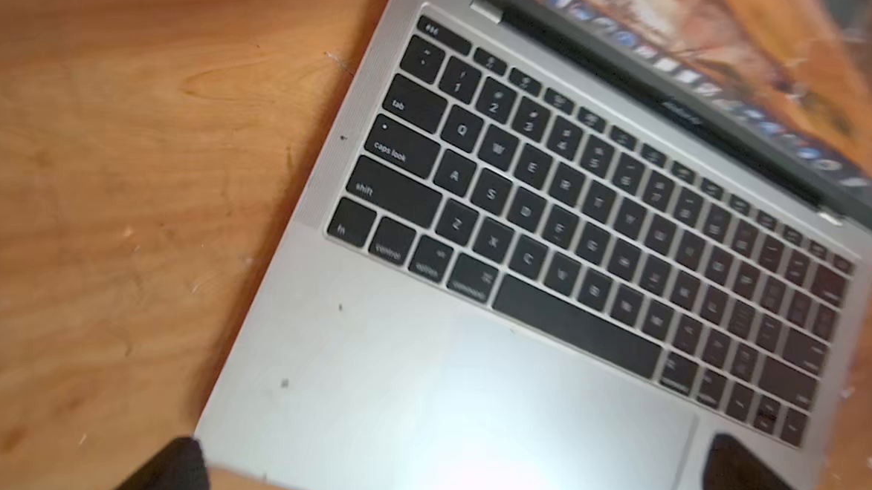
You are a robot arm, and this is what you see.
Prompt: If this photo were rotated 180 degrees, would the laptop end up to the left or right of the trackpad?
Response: Left.

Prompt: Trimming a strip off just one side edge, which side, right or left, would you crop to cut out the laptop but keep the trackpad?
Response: Right.

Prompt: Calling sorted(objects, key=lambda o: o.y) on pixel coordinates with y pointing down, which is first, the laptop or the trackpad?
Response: The laptop.

